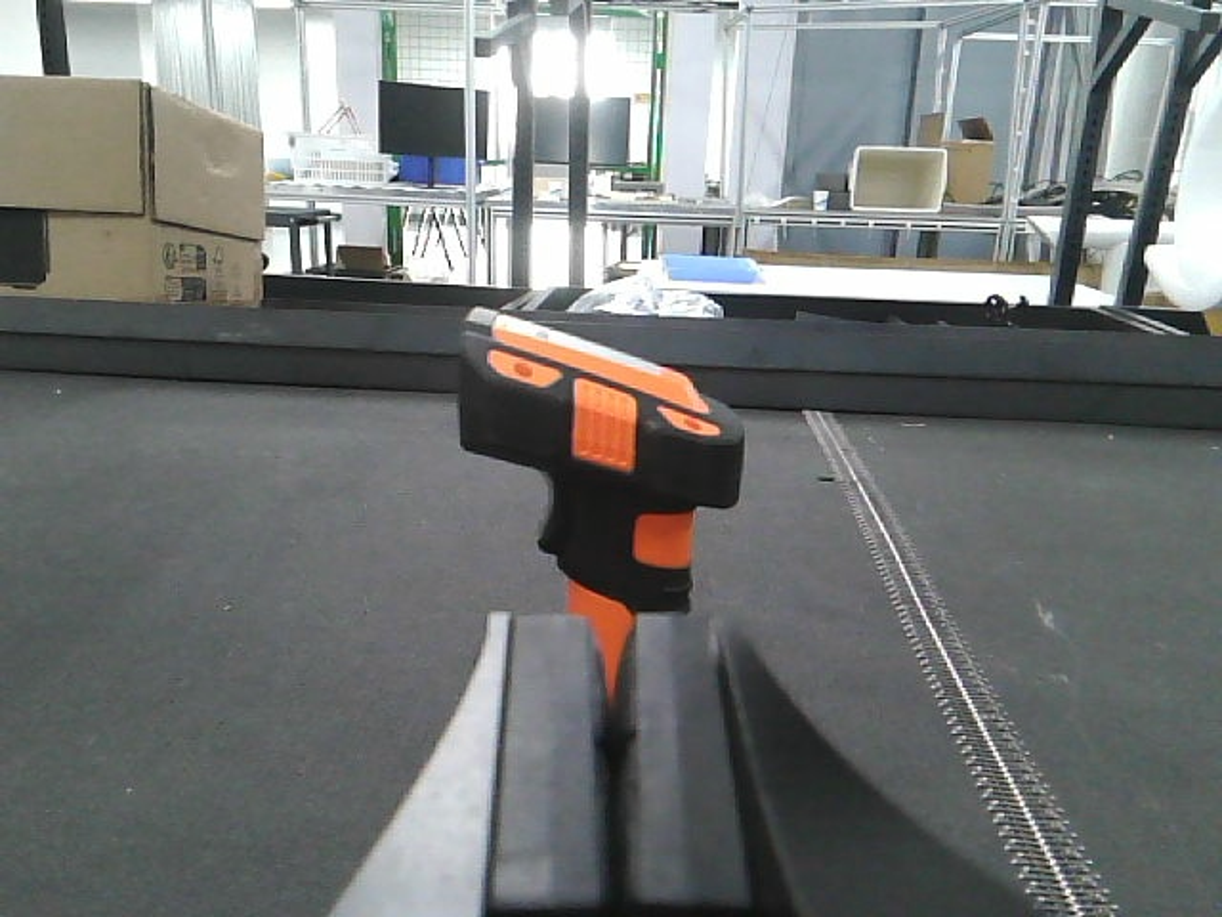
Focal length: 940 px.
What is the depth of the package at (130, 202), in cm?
93.1
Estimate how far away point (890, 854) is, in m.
0.077
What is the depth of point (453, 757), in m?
0.092
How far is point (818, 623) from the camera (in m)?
0.517
